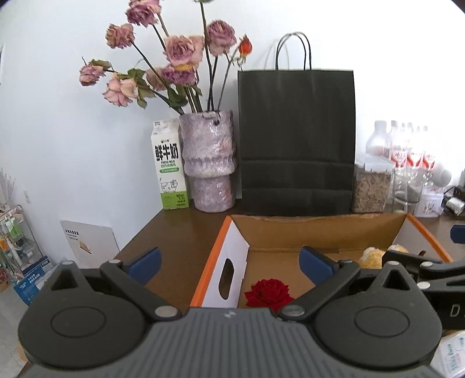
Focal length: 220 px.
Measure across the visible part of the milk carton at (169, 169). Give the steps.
Actual size ~ 23.4 cm
Opposite edges: (164, 120), (174, 208)
Size in pixels = sqrt((174 - 164)**2 + (208 - 120)**2) = 89 px
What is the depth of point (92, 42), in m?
0.518
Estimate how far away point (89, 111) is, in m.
0.627
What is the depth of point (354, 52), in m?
0.405
